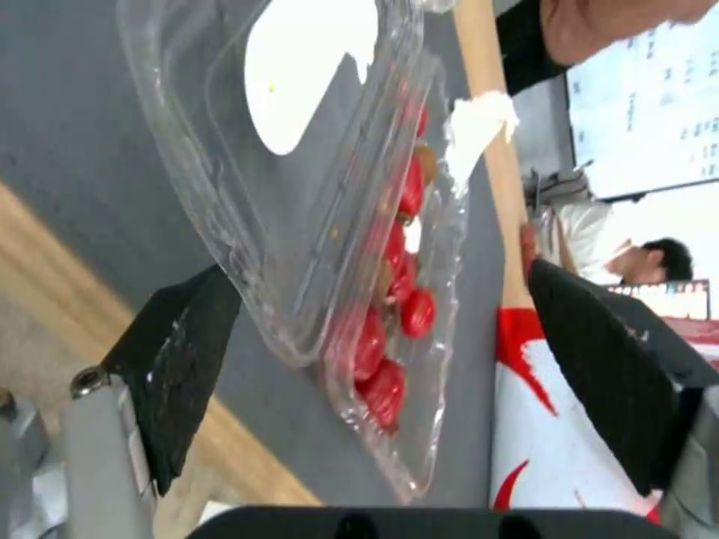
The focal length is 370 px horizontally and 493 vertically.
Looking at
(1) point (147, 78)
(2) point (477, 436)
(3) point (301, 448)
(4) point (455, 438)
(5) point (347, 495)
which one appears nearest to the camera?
(1) point (147, 78)

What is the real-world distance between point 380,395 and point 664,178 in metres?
3.357

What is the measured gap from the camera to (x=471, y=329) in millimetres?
388

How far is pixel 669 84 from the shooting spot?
94.65 inches

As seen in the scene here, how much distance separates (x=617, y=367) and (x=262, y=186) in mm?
127

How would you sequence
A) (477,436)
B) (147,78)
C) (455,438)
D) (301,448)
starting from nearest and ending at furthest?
1. (147,78)
2. (301,448)
3. (455,438)
4. (477,436)

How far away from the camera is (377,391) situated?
0.570 feet

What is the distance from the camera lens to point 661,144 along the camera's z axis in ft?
8.382

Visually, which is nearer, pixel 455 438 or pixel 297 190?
pixel 297 190

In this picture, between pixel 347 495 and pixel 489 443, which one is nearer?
pixel 347 495

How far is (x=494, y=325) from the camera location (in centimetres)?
48.2

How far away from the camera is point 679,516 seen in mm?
70

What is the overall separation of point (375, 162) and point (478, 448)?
276 millimetres

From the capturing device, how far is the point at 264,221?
15.0 cm

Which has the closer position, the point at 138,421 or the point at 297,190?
the point at 138,421

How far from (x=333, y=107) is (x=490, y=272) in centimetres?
34.9

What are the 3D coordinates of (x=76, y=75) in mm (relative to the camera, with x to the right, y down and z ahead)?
(-76, -40, 97)

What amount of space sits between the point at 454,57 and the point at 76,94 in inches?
14.78

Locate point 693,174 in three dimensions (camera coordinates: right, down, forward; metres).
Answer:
(2.348, -0.526, 2.537)

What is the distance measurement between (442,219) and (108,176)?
26.7cm

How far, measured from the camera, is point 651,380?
0.075 metres

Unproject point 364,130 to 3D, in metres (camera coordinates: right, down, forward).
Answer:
(0.003, -0.065, 0.221)

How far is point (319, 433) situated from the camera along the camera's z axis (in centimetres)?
17.0
